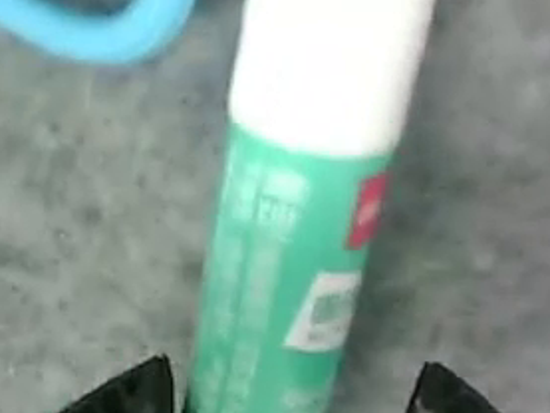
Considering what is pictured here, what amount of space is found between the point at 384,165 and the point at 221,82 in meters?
0.025

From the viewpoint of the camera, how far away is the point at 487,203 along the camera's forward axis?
0.122m

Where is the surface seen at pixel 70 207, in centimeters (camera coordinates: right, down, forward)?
(-2.8, 0.0, 12.4)

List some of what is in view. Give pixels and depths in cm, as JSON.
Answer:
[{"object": "glue stick", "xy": [314, 213], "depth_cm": 10.4}]

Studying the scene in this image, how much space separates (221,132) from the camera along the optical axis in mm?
119

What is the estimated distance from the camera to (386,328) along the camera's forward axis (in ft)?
0.427

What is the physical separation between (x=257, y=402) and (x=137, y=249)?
0.091 ft

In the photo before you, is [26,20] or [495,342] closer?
[26,20]

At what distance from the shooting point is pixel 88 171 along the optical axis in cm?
12.1

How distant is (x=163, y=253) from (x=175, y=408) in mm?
26

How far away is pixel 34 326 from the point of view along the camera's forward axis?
0.431 ft

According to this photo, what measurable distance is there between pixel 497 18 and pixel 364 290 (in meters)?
0.041

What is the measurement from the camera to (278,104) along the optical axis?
10.0 centimetres

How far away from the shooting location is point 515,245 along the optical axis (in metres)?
0.124

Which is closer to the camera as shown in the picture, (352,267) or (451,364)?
(352,267)

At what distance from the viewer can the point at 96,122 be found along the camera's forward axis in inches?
4.66

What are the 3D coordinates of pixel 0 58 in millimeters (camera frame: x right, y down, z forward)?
(-35, -19, 115)

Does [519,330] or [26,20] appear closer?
[26,20]
